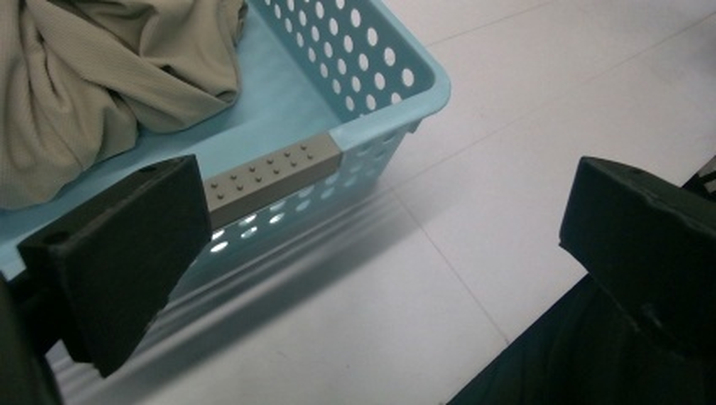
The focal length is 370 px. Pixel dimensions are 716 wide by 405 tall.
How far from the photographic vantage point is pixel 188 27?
0.199m

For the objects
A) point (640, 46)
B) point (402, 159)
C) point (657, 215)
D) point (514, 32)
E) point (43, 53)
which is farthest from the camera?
point (640, 46)

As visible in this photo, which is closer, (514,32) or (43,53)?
(43,53)

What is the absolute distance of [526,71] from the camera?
30.3cm

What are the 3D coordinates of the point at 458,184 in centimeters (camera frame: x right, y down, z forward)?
(6.4, -1.2, 23.5)

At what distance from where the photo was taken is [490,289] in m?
0.206

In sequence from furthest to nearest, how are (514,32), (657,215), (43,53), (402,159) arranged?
1. (514,32)
2. (402,159)
3. (43,53)
4. (657,215)

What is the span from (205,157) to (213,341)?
0.099m

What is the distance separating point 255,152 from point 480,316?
156mm

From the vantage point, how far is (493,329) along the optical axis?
19.6 cm

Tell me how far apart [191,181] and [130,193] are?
1.5 centimetres

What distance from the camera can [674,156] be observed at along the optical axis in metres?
0.291

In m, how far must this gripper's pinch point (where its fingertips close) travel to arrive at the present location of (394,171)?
0.125

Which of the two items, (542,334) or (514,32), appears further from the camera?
(514,32)

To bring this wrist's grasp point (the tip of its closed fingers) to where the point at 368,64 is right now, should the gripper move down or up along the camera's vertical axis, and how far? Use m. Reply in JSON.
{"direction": "up", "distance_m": 0.068}

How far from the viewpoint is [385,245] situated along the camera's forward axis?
205mm

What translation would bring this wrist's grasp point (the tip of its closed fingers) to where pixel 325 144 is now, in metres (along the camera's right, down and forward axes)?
(-0.016, -0.016, 0.019)

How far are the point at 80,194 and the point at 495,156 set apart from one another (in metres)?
0.246

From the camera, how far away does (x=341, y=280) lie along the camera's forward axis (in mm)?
191

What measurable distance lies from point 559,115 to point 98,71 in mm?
302

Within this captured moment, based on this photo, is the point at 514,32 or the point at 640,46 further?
the point at 640,46

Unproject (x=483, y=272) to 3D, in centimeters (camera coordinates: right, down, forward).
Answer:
(7.2, 4.0, 21.0)

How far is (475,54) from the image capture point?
0.300 metres

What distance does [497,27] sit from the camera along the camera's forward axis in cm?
32.5

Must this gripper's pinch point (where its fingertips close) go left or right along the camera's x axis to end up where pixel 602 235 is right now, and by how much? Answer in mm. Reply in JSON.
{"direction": "right", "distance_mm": 47}

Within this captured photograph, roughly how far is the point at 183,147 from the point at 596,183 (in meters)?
0.199

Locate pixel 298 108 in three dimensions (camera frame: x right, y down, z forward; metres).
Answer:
(-0.039, -0.061, 0.237)
